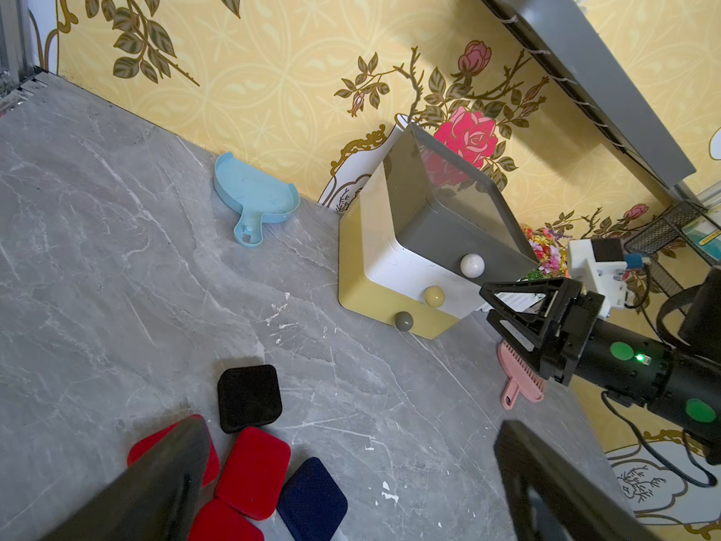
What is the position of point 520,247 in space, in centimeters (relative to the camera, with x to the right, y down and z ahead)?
(23.0, -3.2, 45.4)

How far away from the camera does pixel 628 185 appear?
26.35 inches

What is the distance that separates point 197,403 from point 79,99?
430mm

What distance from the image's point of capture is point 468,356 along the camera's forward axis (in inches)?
23.69

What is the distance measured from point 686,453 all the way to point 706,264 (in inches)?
14.32

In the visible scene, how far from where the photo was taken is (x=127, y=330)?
295 millimetres

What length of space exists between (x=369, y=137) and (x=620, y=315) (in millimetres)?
743

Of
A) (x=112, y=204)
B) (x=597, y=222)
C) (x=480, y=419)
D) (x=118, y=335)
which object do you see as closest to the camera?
(x=118, y=335)

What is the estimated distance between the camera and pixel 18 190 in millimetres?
303

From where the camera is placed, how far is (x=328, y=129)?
0.522m

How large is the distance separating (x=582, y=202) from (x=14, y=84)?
100.6cm

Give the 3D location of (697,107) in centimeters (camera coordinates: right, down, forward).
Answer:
(58.5, -26.5, 55.3)

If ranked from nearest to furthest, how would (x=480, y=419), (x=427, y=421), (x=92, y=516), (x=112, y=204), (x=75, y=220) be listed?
(x=92, y=516) → (x=75, y=220) → (x=112, y=204) → (x=427, y=421) → (x=480, y=419)

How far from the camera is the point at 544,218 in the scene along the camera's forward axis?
2.365ft

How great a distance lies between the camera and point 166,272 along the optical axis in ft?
1.145

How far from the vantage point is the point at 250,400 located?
308mm

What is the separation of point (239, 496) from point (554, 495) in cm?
27.3

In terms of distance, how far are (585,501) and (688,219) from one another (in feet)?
2.826

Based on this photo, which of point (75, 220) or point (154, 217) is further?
point (154, 217)

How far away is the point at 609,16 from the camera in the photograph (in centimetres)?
44.2

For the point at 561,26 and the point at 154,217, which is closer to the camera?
the point at 561,26

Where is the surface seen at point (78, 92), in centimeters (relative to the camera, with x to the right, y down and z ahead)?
(-40.0, -23.6, 41.1)

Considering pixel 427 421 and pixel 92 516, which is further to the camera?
pixel 427 421
